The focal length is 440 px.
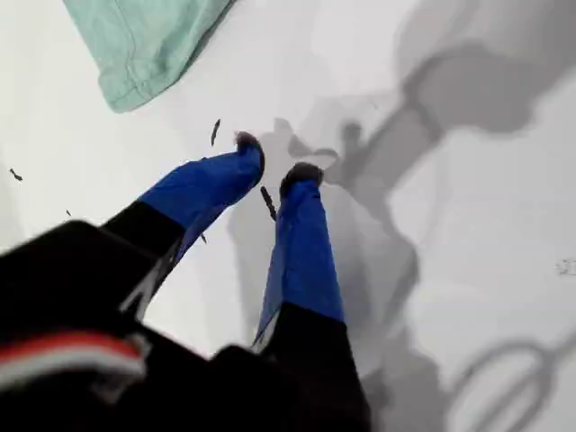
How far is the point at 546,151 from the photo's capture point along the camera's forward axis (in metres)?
0.160

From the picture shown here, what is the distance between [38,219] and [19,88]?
0.081 meters

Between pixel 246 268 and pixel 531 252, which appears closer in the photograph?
pixel 531 252

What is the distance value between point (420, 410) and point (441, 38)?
157 mm

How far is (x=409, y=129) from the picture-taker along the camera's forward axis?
0.588 feet

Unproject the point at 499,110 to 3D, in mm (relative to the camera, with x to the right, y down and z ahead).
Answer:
(79, -39, 164)

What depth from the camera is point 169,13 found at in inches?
8.06

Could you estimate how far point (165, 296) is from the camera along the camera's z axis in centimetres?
25.0

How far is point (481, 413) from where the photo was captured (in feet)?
0.610

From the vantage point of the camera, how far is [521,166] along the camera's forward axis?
0.539ft

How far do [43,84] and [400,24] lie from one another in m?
0.208

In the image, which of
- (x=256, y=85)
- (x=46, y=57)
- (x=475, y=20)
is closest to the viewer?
(x=475, y=20)

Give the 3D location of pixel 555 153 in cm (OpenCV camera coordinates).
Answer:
(9.7, -2.2, 15.9)

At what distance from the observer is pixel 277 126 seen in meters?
0.204

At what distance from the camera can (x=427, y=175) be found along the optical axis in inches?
7.08

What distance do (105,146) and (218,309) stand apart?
0.112m

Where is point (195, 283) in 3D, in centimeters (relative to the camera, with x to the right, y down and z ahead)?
(-4.9, 3.7, 24.0)

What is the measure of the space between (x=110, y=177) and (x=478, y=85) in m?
0.195

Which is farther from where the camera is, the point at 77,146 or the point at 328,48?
the point at 77,146

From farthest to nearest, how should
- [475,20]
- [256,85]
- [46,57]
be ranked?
[46,57]
[256,85]
[475,20]

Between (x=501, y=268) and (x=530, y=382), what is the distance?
0.155ft

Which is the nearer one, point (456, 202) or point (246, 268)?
point (456, 202)

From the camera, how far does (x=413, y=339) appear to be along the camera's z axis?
0.194 m
